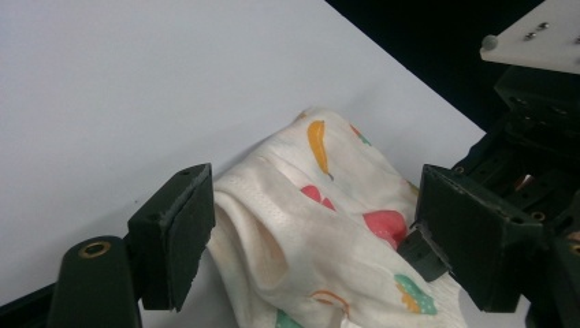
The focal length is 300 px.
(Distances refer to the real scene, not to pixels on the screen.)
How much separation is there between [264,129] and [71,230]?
4.74 inches

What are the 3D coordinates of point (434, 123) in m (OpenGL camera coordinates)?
(0.164, 0.045, -0.333)

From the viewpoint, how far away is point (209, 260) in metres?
0.130

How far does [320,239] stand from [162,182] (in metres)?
0.082

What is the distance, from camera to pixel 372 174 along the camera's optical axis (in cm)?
20.2

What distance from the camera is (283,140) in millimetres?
165

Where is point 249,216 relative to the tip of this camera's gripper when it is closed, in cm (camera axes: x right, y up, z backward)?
(-2.6, -1.5, -0.7)

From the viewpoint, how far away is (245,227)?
118 millimetres

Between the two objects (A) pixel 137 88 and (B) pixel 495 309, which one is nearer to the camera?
(B) pixel 495 309

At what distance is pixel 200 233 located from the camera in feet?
0.281

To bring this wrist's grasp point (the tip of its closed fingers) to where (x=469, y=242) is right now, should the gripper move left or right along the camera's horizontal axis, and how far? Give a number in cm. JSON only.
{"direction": "right", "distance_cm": 3.6}

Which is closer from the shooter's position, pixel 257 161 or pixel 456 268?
pixel 456 268

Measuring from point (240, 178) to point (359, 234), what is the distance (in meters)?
0.057

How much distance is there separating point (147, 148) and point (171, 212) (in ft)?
0.321

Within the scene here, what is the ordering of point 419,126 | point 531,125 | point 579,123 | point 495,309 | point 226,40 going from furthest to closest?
1. point 419,126
2. point 226,40
3. point 531,125
4. point 579,123
5. point 495,309

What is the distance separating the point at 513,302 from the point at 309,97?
0.205 m

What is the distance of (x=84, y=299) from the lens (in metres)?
0.049

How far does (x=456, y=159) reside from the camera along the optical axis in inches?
11.90

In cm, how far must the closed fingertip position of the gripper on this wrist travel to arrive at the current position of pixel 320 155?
6.7

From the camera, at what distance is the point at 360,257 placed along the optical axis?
4.79 inches

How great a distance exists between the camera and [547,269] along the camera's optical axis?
62 mm

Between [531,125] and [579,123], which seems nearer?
[579,123]

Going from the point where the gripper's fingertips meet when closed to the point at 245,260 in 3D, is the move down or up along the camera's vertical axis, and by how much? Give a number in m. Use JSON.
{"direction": "down", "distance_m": 0.032}

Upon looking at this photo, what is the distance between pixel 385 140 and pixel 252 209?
0.179 meters

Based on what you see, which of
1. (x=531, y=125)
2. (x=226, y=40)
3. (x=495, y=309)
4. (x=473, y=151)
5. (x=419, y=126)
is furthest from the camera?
(x=419, y=126)

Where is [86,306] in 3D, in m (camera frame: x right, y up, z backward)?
(-0.033, -0.023, -0.048)

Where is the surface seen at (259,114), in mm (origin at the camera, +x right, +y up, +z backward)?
(-21, 35, -208)
